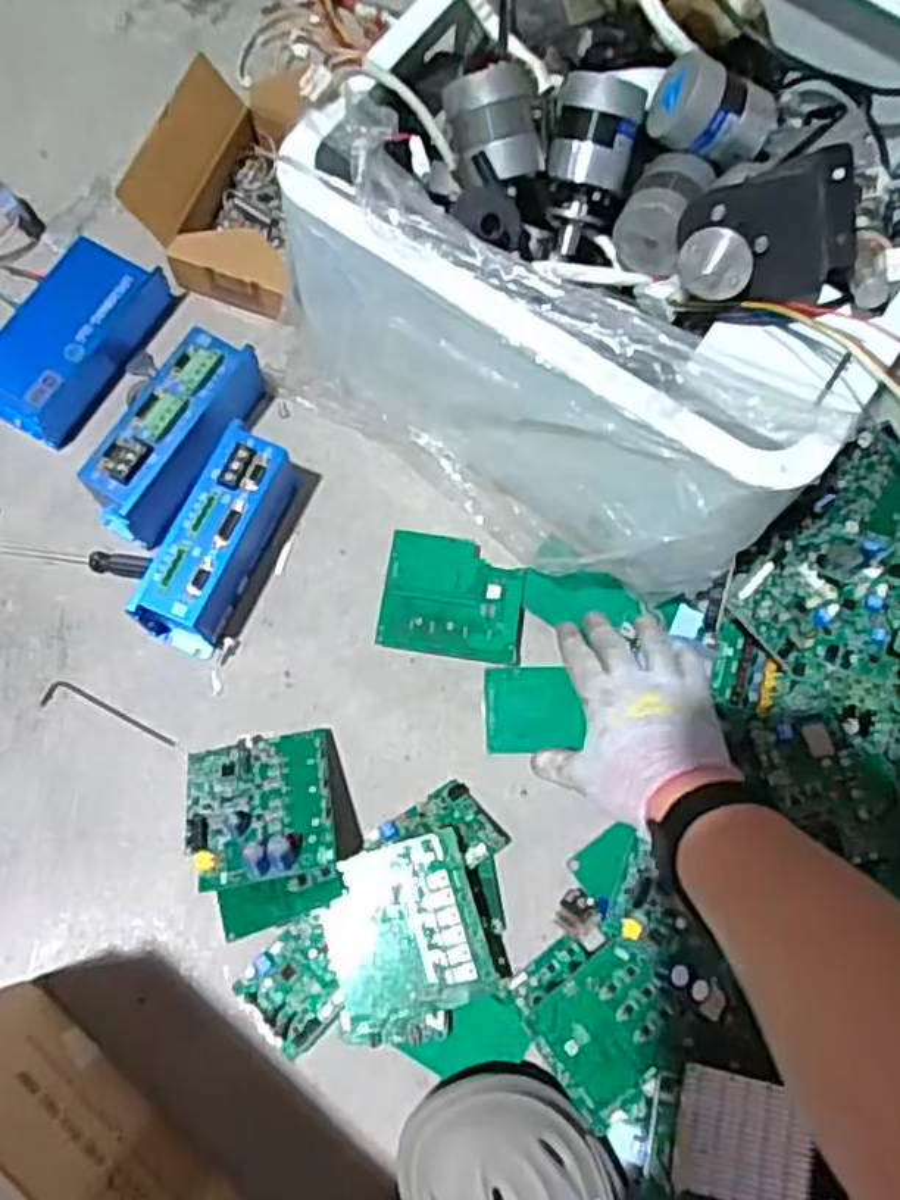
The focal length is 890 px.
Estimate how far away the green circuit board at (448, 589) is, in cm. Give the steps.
Edge pixels: (382, 590), (523, 612)
Real size ~ 11.0 cm
Size in pixels = sqrt((523 - 382)**2 + (612 - 590)**2) = 143 px
Distance = focal length * real size / size in pixels = 890 * 11.0 / 143 = 68.5 cm
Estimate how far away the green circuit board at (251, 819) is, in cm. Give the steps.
Edge pixels: (258, 735), (257, 882)
Real size ~ 10.1 cm
Size in pixels = sqrt((258 - 257)**2 + (882 - 735)**2) = 147 px
Distance = focal length * real size / size in pixels = 890 * 10.1 / 147 = 61.1 cm
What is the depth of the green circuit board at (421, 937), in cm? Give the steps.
Edge pixels: (362, 853), (419, 1043)
Real size ~ 13.4 cm
Size in pixels = sqrt((419 - 362)**2 + (1043 - 853)**2) = 198 px
Distance = focal length * real size / size in pixels = 890 * 13.4 / 198 = 60.2 cm
